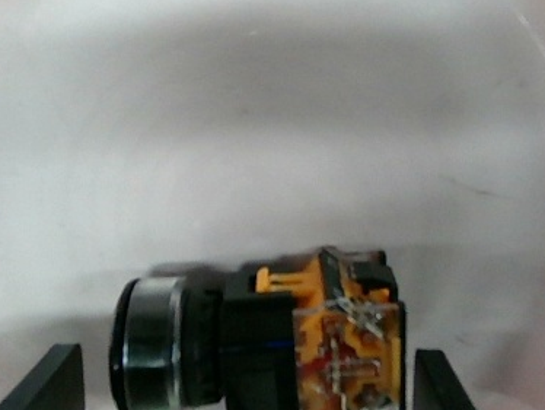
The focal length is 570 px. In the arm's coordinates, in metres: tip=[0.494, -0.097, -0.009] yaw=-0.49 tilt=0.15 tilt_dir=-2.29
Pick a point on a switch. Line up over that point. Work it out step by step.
Switch: at (265, 355)
Going straight down, the gripper lands at: (253, 362)
Gap right in the image ~ 0.006 m
Gap up in the image ~ 0.026 m
Image right, in the arm's axes = (cos(yaw), sin(yaw)) = (cos(-0.49), sin(-0.49)) = (0.882, -0.471)
Image up, in the arm's axes = (-sin(yaw), cos(yaw)) = (0.471, 0.882)
Move = gap right * image right + gap up * image up = 0.006 * (0.882, -0.471) + 0.026 * (0.471, 0.882) = (0.018, 0.020) m
New position = tip + move = (0.494, -0.097) + (0.018, 0.020) = (0.512, -0.077) m
Distance to move = sqrt(0.018**2 + 0.020**2) = 0.027 m
Lined up to begin with (within 0.02 m)? 0.027 >= 0.02, so no
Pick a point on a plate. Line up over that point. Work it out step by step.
Plate: at (260, 24)
Going straight down, the gripper lands at: (253, 362)
Gap right in the image ~ 0.005 m
Gap up in the image ~ 0.095 m
Image right, in the arm's axes = (cos(yaw), sin(yaw)) = (cos(-0.49), sin(-0.49)) = (0.882, -0.471)
Image up, in the arm's axes = (-sin(yaw), cos(yaw)) = (0.471, 0.882)
Move = gap right * image right + gap up * image up = 0.005 * (0.882, -0.471) + 0.095 * (0.471, 0.882) = (0.049, 0.081) m
New position = tip + move = (0.494, -0.097) + (0.049, 0.081) = (0.543, -0.016) m
Distance to move = sqrt(0.049**2 + 0.081**2) = 0.095 m
Lined up to begin with (within 0.02 m)? 0.095 >= 0.02, so no
